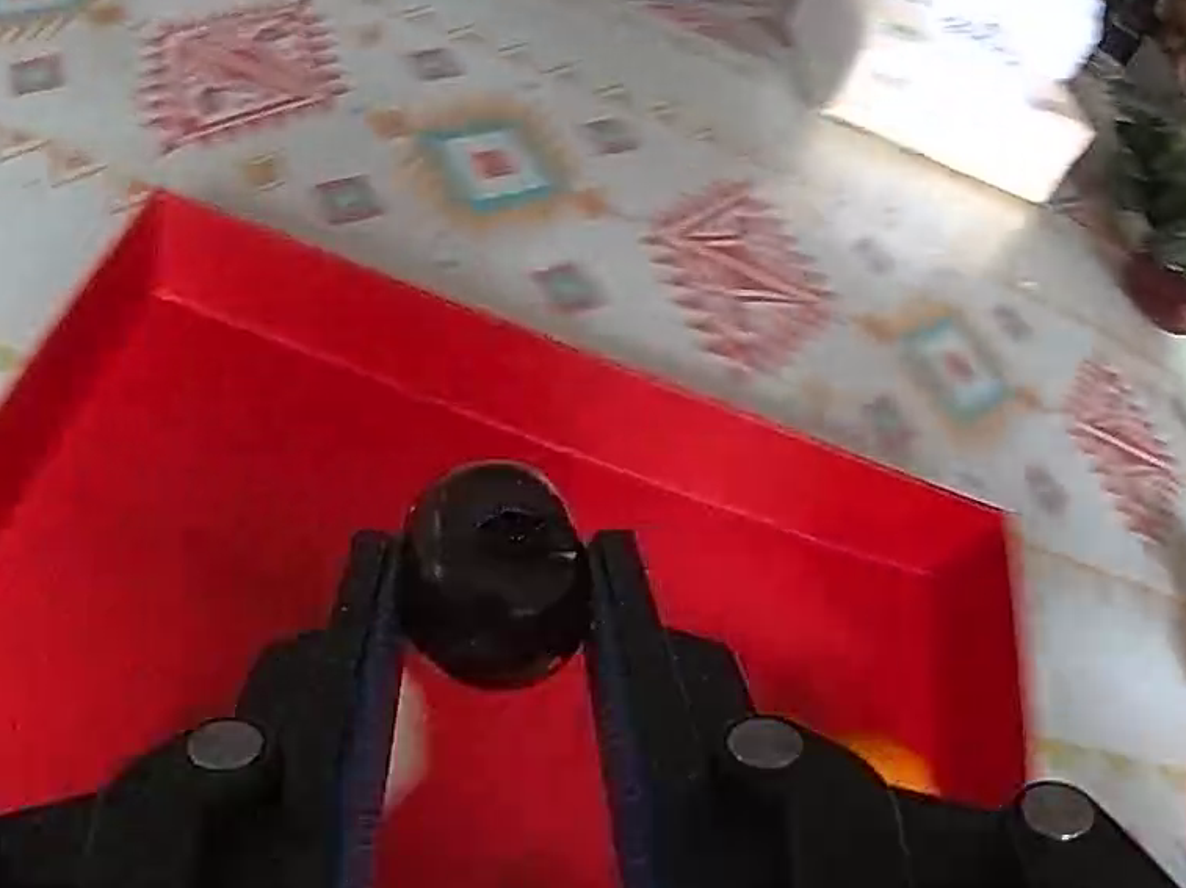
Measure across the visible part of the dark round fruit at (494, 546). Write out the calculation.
Actual span: about 2.9 cm
Endpoints: (494, 462), (494, 689)
Span in the image = 689 - 462 = 227 px
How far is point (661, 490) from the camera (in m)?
0.244
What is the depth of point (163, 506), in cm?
19.9
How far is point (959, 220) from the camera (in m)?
0.405
